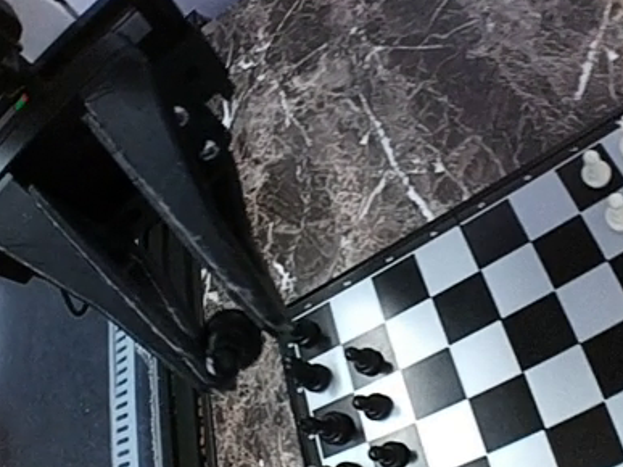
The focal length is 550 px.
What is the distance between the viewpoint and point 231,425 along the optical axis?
37.9 cm

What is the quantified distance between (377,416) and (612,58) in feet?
0.87

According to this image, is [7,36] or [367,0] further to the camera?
[367,0]

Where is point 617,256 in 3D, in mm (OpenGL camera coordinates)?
(155, -11, -250)

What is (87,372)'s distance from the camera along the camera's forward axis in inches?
19.86

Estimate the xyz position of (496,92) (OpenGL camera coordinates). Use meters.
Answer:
(0.125, 0.096, -0.353)

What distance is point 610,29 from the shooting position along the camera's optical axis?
0.32 m

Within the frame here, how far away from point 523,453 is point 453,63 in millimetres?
273

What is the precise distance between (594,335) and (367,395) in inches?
5.00

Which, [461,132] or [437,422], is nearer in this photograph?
[437,422]

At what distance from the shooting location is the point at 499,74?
1.168 feet

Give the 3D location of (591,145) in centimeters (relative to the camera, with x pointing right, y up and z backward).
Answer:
(15.7, 5.0, -28.1)

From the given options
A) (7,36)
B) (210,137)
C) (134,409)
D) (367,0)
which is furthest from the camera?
(367,0)

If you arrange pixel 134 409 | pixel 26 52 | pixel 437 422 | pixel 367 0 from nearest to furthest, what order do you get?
pixel 26 52 < pixel 437 422 < pixel 134 409 < pixel 367 0

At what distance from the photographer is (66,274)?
128mm

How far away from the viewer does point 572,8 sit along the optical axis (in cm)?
33.8

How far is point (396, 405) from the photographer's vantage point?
0.29 m

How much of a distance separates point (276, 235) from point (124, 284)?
0.971 feet

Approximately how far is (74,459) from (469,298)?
404 mm

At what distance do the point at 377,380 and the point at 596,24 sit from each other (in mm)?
274

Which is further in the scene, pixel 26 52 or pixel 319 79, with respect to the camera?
pixel 319 79

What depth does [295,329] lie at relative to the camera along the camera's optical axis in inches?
13.48

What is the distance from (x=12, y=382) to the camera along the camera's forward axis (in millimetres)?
602
